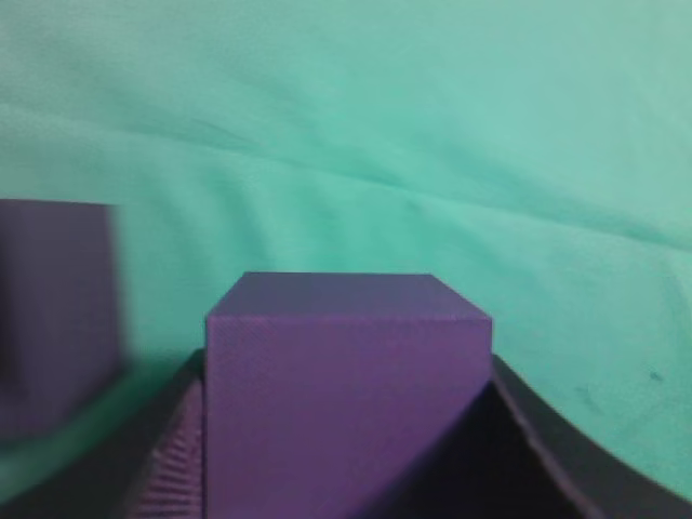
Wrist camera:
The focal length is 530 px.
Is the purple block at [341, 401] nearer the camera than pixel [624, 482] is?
No.
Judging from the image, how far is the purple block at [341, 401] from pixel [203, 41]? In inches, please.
Approx. 7.7 inches.
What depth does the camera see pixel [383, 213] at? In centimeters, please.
Approx. 24.9 centimeters.
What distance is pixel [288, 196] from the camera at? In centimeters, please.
Approx. 24.7 centimeters.
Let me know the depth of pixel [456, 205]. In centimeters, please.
Approx. 24.9 centimeters.
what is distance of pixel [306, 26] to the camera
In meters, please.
Approx. 0.243 meters.
